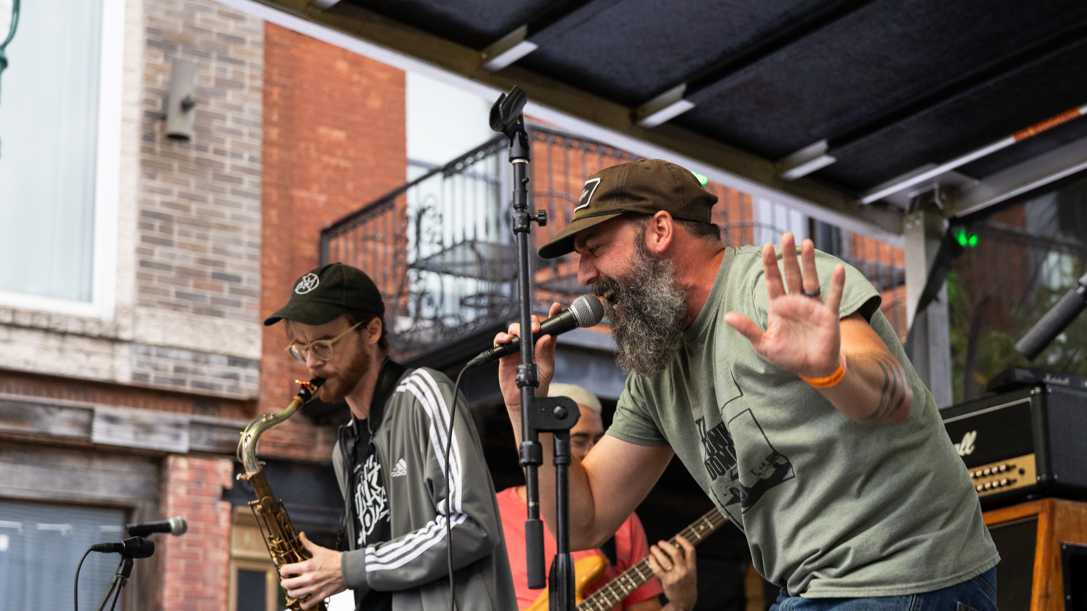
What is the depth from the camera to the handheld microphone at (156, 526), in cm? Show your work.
Edge pixels: (126, 527), (187, 525)
Real span across the line of sight: about 20.1 cm
Apparent span = sqrt((187 - 126)^2 + (527 - 525)^2) = 61 px
Focal length: about 1290 px
Depth = focal length * real span / apparent span = 1290 * 20.1 / 61 = 425.1 cm
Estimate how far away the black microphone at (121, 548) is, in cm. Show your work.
Edge pixels: (94, 544), (152, 554)
Real span across the line of sight: about 19.1 cm
Apparent span = sqrt((152 - 94)^2 + (554 - 544)^2) = 59 px
Depth = focal length * real span / apparent span = 1290 * 19.1 / 59 = 417.6 cm
